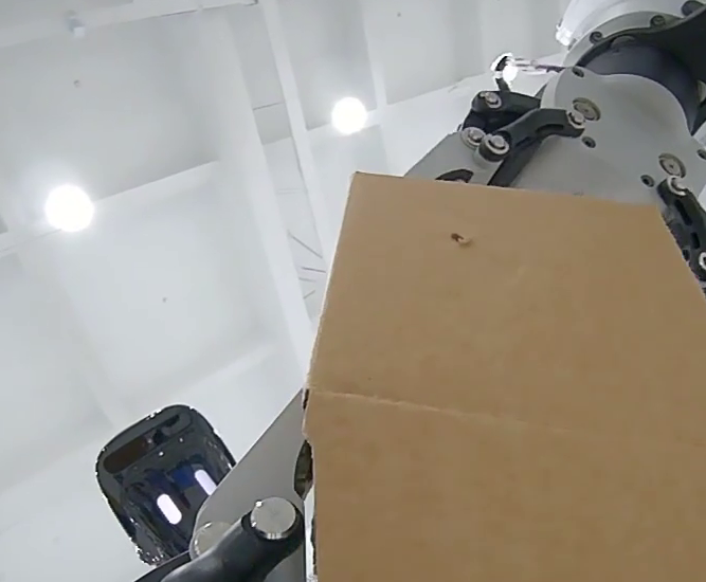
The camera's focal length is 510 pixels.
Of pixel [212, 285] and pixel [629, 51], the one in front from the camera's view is pixel [629, 51].
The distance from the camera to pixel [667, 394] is 8.2 centimetres.
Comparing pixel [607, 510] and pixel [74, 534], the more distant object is pixel [74, 534].
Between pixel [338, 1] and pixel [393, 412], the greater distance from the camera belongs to pixel [338, 1].
